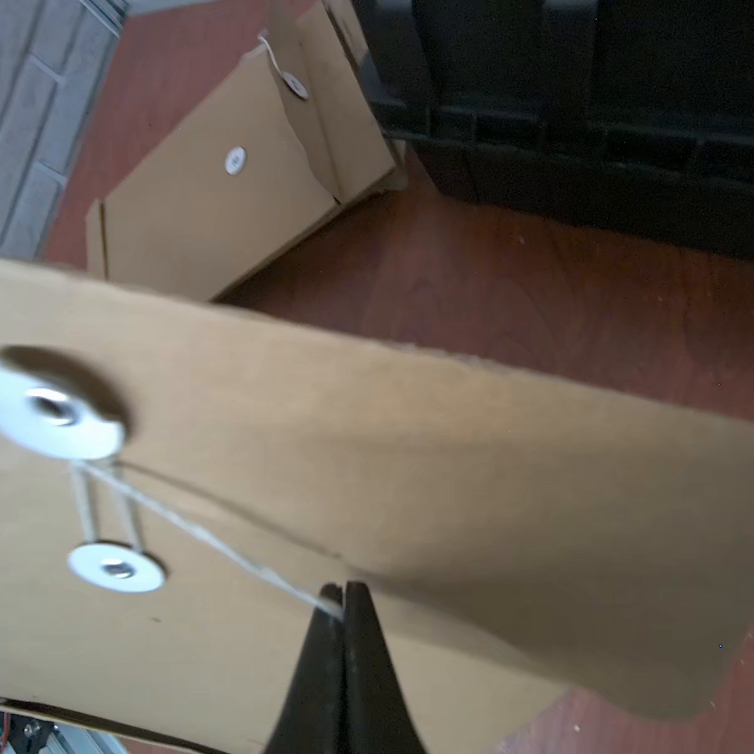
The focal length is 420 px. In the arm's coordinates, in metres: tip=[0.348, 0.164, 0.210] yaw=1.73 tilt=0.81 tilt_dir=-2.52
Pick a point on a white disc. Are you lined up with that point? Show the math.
White disc: pixel (113, 567)
Going straight down, the gripper lands at: (485, 529)
Error right in the picture: about -0.065 m
Error up in the picture: about 0.005 m (measured parallel to the ground, though from here the point appears below the landing spot)
Picture right, in the arm's axes = (cos(yaw), sin(yaw)) = (cos(1.73), sin(1.73)) = (-0.159, 0.987)
Picture up, in the arm's axes = (-sin(yaw), cos(yaw)) = (-0.987, -0.159)
Move = error right * picture right + error up * picture up = -0.065 * (-0.159, 0.987) + 0.005 * (-0.987, -0.159) = (0.005, -0.065) m
Goal = tip + move = (0.348, 0.164) + (0.005, -0.065) = (0.353, 0.099) m
Length of the move = sqrt(0.005^2 + (-0.065)^2) = 0.065 m
Lined up (within 0.02 m)? 0.065 >= 0.02, so no
